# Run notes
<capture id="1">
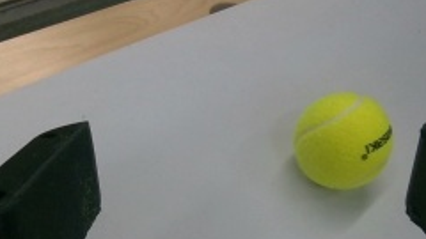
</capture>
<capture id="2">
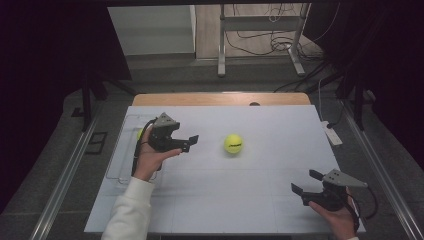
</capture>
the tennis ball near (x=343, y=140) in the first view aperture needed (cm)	6
